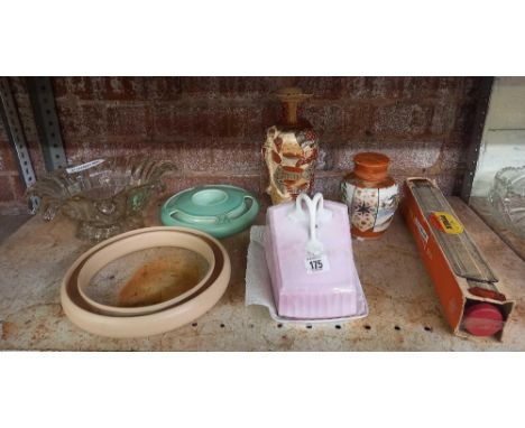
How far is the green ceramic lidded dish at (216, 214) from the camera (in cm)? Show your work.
Opposite edges: (167, 199), (254, 220)
Actual size ≈ 17.0 cm
Size in the image = √((254 − 167)² + (220 − 199)²) = 89 px
Focal length ≈ 400 px
Distance from the camera = focal length × actual size ÷ size in the image = 400 × 17.0 ÷ 89 = 76.4 cm
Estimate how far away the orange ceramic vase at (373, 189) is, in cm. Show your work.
Opposite edges: (369, 151), (369, 237)
Actual size ≈ 14.4 cm
Size in the image = 237 − 151 = 86 px
Distance from the camera = focal length × actual size ÷ size in the image = 400 × 14.4 ÷ 86 = 67.0 cm
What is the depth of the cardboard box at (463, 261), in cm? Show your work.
Opposite edges: (402, 188), (502, 339)
Actual size ≈ 25.0 cm
Size in the image = √((502 − 402)² + (339 − 188)²) = 181 px
Distance from the camera = focal length × actual size ÷ size in the image = 400 × 25.0 ÷ 181 = 55.2 cm
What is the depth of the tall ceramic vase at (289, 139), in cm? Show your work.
Opposite edges: (281, 90), (294, 199)
Actual size ≈ 19.7 cm
Size in the image = √((294 − 281)² + (199 − 90)²) = 110 px
Distance from the camera = focal length × actual size ÷ size in the image = 400 × 19.7 ÷ 110 = 71.6 cm
